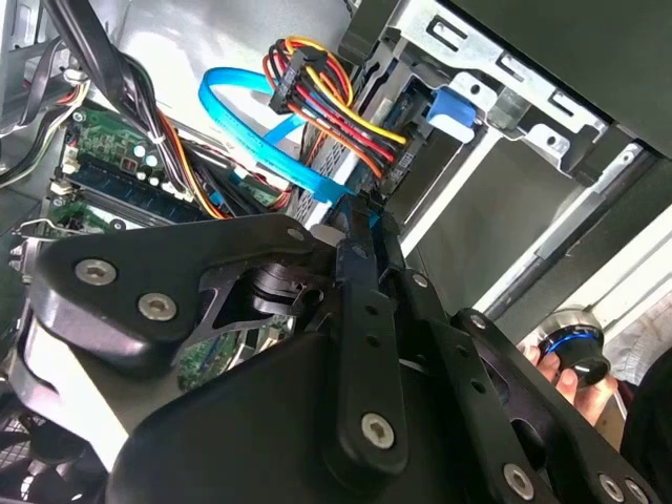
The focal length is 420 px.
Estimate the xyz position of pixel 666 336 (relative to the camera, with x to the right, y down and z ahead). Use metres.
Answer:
(0.528, 0.137, 0.654)

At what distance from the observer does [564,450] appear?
8.7 centimetres

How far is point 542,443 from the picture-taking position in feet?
0.310

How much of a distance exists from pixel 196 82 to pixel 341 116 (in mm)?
182

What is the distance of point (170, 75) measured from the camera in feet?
0.923

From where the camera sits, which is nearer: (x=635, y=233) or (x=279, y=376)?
(x=279, y=376)

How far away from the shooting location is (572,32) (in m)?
0.116

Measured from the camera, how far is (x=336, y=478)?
0.060m

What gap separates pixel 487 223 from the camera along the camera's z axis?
233 millimetres

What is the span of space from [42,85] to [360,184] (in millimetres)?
167

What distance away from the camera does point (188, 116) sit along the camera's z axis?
0.972ft

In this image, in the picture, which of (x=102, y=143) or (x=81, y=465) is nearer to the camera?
(x=102, y=143)

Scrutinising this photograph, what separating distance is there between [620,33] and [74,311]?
0.492 ft

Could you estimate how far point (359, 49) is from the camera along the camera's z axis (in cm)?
12.0

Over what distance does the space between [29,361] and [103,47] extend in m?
0.142

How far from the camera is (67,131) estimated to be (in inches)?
10.93

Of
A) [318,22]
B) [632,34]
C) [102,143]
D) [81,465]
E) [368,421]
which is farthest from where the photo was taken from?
[81,465]

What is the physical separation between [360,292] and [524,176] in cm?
15.9

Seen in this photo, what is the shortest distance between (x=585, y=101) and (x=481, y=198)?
4.60 inches

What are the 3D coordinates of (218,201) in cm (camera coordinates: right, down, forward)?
(-7.5, -3.2, 27.2)

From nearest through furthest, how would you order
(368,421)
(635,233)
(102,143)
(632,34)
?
(368,421)
(632,34)
(635,233)
(102,143)

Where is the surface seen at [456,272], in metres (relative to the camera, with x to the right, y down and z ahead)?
(0.072, 0.013, 0.245)
